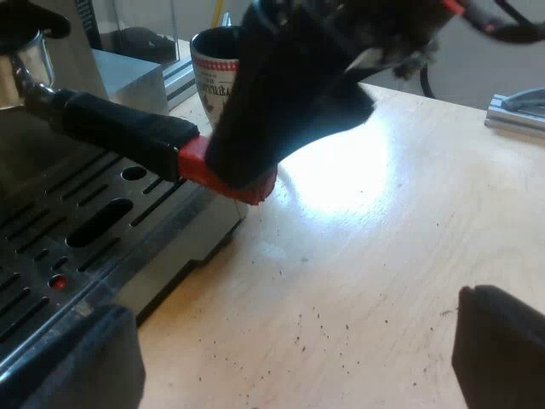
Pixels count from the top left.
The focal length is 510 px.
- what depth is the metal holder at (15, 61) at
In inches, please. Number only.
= 11.8
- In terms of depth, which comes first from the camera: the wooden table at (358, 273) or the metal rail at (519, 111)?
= wooden table
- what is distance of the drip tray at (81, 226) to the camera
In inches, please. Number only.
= 13.8
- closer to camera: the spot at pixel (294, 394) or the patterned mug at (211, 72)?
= spot at pixel (294, 394)
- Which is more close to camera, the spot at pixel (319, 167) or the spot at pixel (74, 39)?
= spot at pixel (74, 39)
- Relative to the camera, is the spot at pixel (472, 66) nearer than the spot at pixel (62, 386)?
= no
